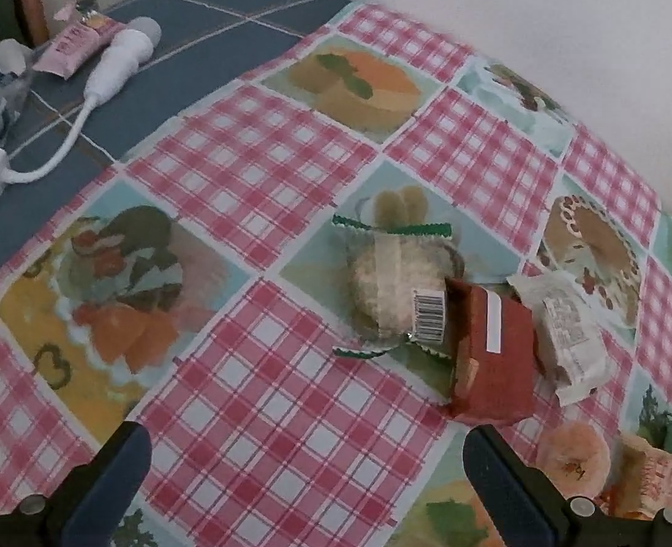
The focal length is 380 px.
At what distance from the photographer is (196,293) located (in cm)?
18.5

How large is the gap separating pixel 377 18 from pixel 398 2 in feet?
0.32

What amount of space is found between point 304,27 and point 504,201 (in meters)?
0.27

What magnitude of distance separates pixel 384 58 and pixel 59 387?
35.9cm

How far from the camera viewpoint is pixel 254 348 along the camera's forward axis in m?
0.18

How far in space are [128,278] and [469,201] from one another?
0.729 feet

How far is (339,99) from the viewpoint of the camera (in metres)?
0.28

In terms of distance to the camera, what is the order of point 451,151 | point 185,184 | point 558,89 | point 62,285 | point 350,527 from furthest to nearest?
point 558,89, point 451,151, point 185,184, point 62,285, point 350,527

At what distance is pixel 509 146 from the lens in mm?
288

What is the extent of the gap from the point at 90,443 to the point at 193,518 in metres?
0.06

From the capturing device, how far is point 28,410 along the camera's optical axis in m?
0.14

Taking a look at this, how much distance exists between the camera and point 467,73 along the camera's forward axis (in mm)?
311

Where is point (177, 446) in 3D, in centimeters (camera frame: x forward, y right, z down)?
(14.8, -7.2, 7.8)

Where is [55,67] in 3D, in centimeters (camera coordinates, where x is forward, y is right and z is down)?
(23.9, -25.1, -20.3)

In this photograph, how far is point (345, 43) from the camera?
0.32 metres

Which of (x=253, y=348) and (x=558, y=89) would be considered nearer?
(x=253, y=348)

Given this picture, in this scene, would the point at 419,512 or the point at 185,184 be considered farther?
the point at 185,184

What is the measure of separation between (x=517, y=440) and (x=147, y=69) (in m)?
0.40

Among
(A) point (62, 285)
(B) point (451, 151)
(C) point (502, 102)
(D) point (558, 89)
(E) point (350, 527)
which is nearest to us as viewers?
(E) point (350, 527)

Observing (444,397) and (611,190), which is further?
(611,190)

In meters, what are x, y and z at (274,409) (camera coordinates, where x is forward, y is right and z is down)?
(0.165, -0.028, 0.063)

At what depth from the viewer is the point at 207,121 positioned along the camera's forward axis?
0.808 feet

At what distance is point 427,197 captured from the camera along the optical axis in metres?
0.24
